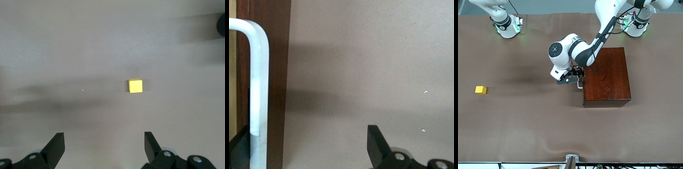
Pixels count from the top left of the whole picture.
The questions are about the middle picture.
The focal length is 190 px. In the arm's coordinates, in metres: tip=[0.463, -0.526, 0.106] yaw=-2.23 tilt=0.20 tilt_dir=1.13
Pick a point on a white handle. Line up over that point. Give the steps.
White handle: at (259, 95)
Going straight down, the gripper lands at: (333, 94)
Error right in the picture ≈ -0.026 m
Error up in the picture ≈ 0.045 m
Picture right, in the arm's axes = (cos(yaw), sin(yaw)) = (cos(-2.23), sin(-2.23)) = (-0.612, -0.790)
Picture up, in the arm's axes = (-sin(yaw), cos(yaw)) = (0.790, -0.612)
Move = error right × picture right + error up × picture up = -0.026 × (-0.612, -0.790) + 0.045 × (0.790, -0.612) = (0.051, -0.007) m
New position = tip + move = (0.463, -0.526) + (0.051, -0.007) = (0.514, -0.533) m
Length of the move = √(0.051² + (-0.007)²) = 0.051 m
Lined up before moving (within 0.02 m)? 0.051 ≥ 0.02, so no
